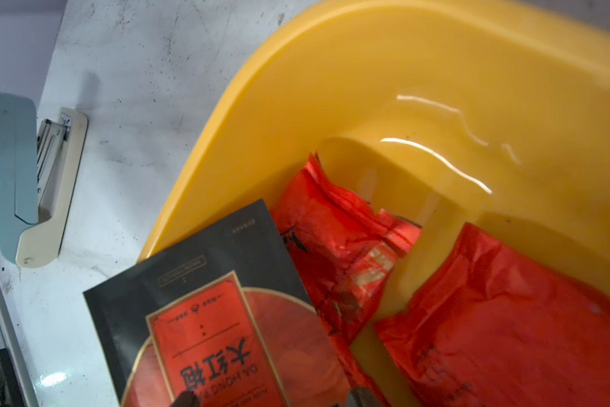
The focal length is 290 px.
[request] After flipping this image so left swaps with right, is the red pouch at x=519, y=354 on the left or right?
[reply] left
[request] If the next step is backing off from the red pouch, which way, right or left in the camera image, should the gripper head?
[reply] left
